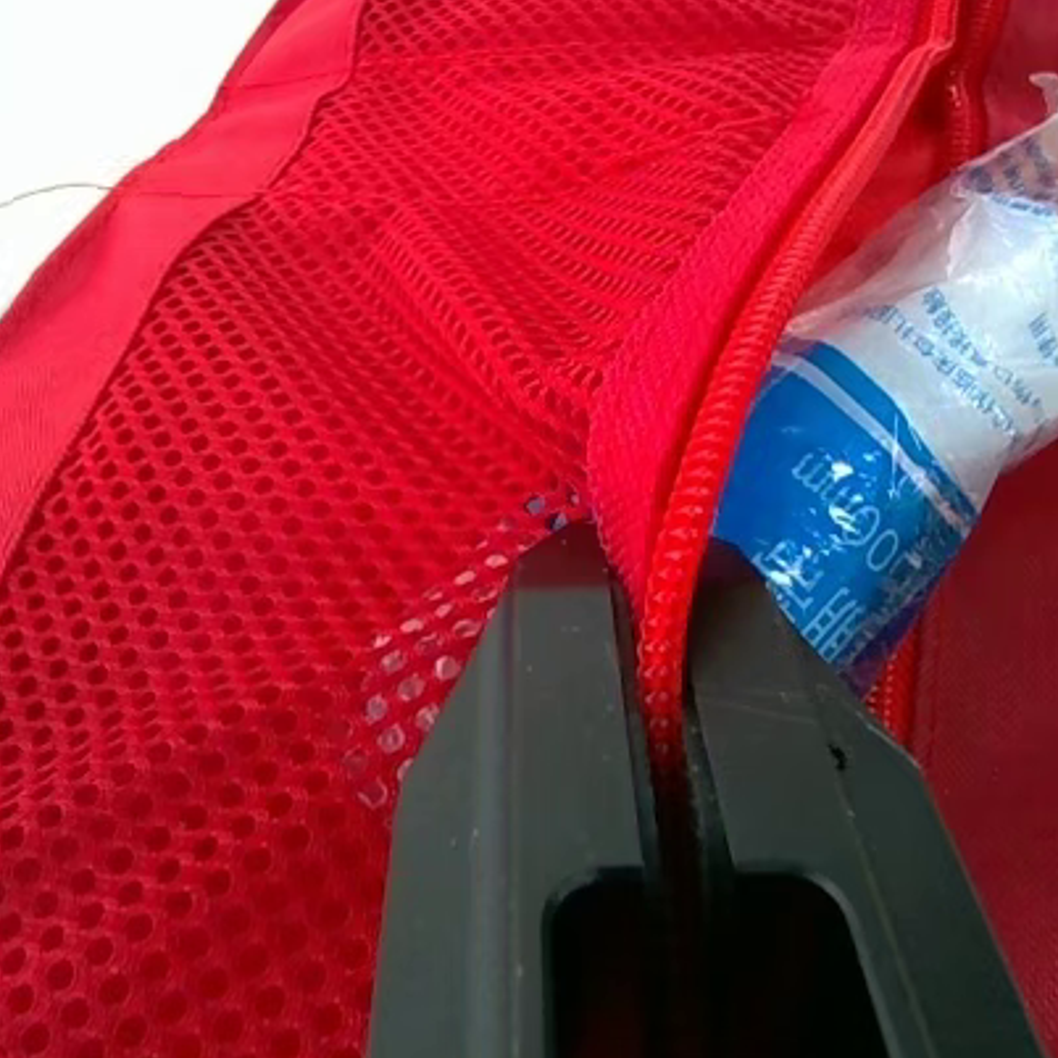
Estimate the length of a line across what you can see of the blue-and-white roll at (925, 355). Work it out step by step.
True size ≈ 3.2 cm
Edges: (833, 274), (1033, 449)
Size in pixels = √((1033 − 833)² + (449 − 274)²) = 266 px
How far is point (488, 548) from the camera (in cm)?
11.2
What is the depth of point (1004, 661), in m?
0.121
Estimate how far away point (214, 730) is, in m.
0.104
